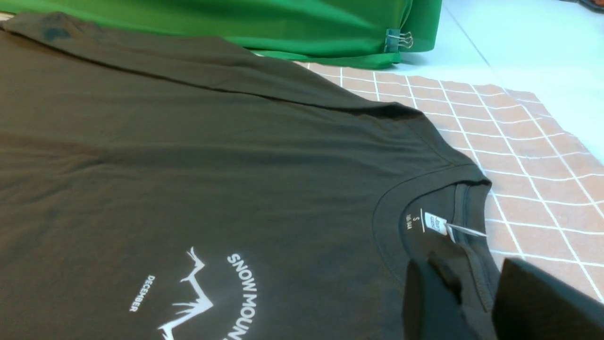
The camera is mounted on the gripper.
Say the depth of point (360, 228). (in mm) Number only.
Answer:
352
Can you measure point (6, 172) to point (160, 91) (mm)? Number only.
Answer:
188
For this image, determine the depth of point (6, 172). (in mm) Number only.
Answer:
356
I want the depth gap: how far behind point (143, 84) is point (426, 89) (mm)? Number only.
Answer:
97
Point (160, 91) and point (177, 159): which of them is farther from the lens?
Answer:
point (160, 91)
